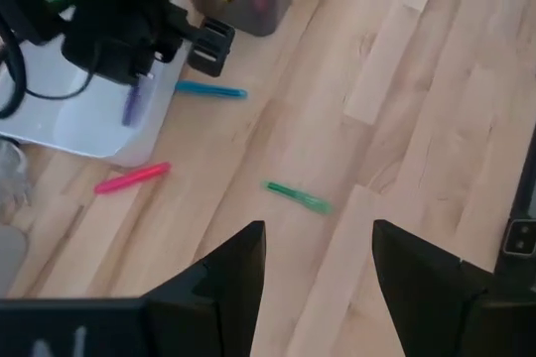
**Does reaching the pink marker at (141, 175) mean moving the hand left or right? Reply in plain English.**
Compared with the jaws, the pink marker at (141, 175) is off to the left.

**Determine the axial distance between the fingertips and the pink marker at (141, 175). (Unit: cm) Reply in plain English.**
In the gripper's forward direction, the gap from the tips to the pink marker at (141, 175) measures 26 cm.

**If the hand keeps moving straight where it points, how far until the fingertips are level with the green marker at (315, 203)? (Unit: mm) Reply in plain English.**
Only counting the approach direction, the green marker at (315, 203) is forward of the fingertip plane by 260 mm.

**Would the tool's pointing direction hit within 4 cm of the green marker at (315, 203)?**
No

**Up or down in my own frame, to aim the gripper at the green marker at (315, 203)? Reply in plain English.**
To aim directly at the green marker at (315, 203), the end effector must shift, in its own frame, down.

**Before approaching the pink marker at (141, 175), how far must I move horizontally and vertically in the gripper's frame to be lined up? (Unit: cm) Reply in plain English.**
The sideways and vertical offset from the gripper's axis to the pink marker at (141, 175) is 19 cm to the left and 7 cm down.

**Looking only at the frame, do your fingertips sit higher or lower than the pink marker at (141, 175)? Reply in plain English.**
In the frame, the fingertips appear lower than the pink marker at (141, 175).

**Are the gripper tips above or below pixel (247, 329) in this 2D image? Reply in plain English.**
In the 2D image, the gripper tips are above pixel (247, 329).

